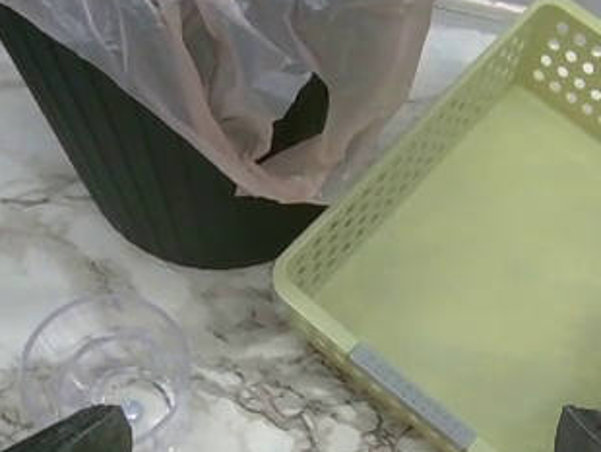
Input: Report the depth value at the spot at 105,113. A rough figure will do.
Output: Roughly 0.36 metres.
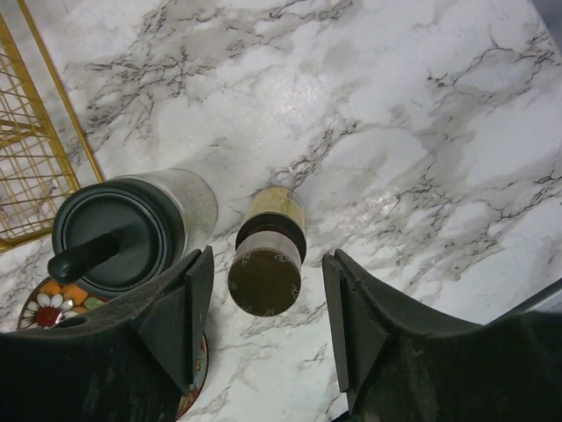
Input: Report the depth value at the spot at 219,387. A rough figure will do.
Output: Roughly 0.31 metres.
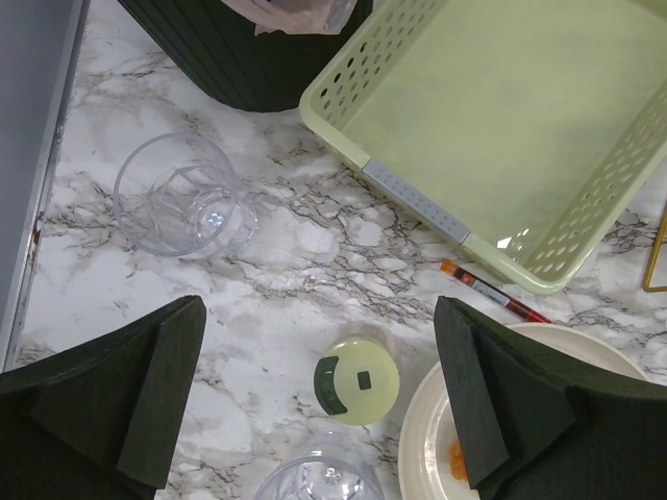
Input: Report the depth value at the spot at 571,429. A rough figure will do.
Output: Roughly 0.06 metres.
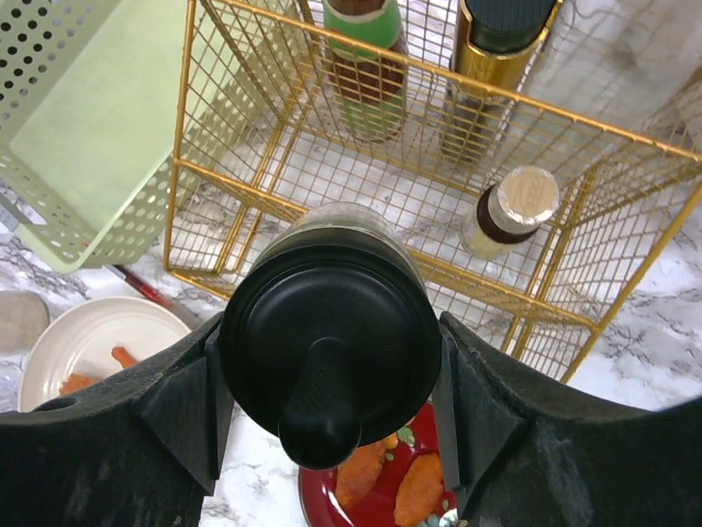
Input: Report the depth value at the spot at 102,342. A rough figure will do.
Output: Roughly 0.42 metres.
